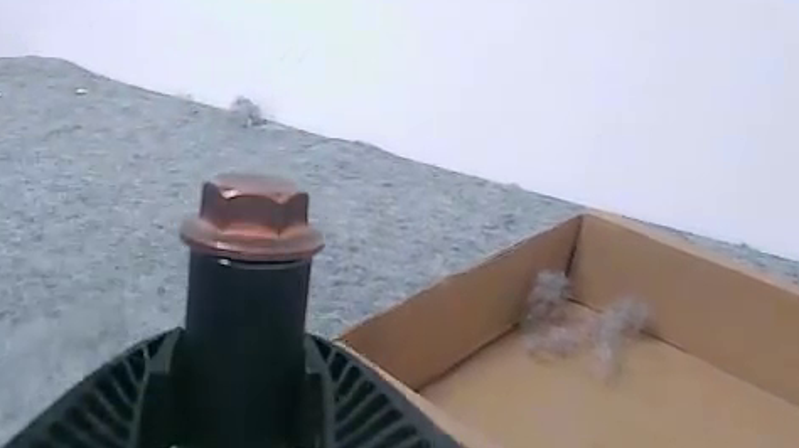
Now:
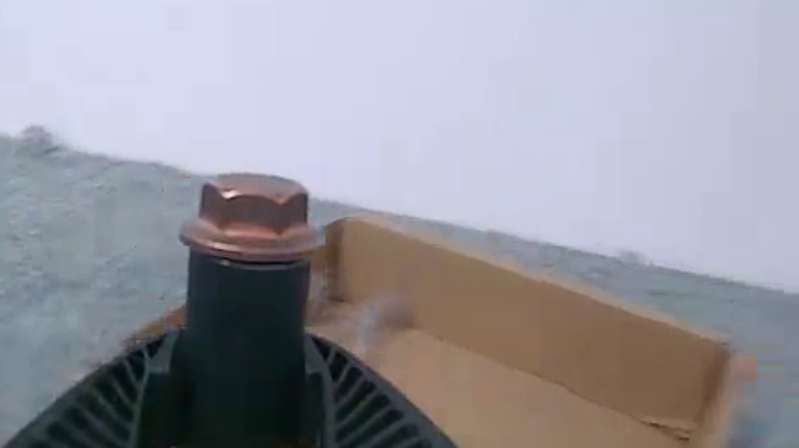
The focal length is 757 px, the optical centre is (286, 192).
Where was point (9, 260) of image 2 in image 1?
hidden
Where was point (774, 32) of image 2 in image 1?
out of view
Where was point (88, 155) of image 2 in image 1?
[292, 130]
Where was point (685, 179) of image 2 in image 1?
out of view
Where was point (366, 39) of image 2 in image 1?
[607, 19]
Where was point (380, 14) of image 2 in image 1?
out of view
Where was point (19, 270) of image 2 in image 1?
hidden
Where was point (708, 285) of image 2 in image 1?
out of view
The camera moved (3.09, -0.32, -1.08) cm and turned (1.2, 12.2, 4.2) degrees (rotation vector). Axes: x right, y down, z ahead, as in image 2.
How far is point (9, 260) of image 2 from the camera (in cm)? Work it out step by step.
Match in image 1: hidden, so can't triangulate
Depth ≈ 42.0 cm
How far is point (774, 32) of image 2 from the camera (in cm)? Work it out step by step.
Match in image 1: out of view, so can't triangulate
Depth ≈ 42.0 cm
